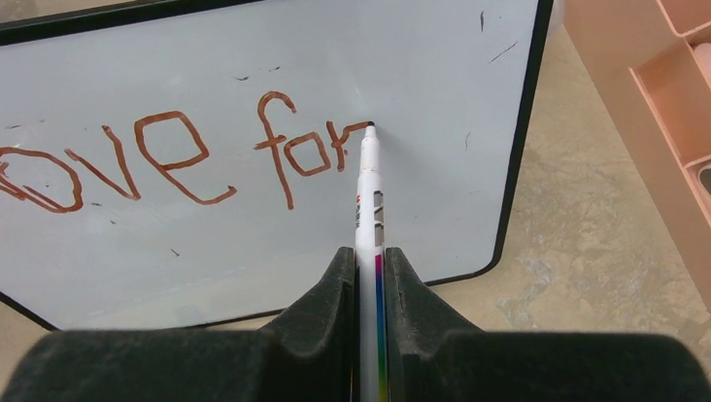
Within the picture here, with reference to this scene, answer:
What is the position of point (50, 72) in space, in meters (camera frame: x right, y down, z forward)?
(-0.110, -0.046, 0.157)

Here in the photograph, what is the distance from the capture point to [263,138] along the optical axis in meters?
0.19

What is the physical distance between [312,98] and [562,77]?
256 millimetres

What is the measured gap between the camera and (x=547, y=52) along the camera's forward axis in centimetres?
34.3

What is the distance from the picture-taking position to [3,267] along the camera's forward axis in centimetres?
23.1

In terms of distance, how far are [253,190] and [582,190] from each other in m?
0.26

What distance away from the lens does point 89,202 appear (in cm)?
20.4

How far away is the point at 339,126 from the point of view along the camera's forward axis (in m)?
0.19

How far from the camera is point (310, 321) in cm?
8.2

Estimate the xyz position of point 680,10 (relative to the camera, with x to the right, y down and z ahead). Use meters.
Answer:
(0.241, -0.142, 0.302)

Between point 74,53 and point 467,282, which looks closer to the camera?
point 74,53

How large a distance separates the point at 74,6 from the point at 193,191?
10.13 inches

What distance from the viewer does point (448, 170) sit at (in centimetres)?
21.3

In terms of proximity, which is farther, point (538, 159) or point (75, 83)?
point (538, 159)

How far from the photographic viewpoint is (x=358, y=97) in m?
0.18

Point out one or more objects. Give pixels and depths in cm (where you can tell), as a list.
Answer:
- white marker pen [368,191]
- peach slotted plastic organizer [670,167]: 29.4 cm

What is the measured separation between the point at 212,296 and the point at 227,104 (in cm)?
14.5

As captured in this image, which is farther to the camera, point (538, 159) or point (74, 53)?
point (538, 159)
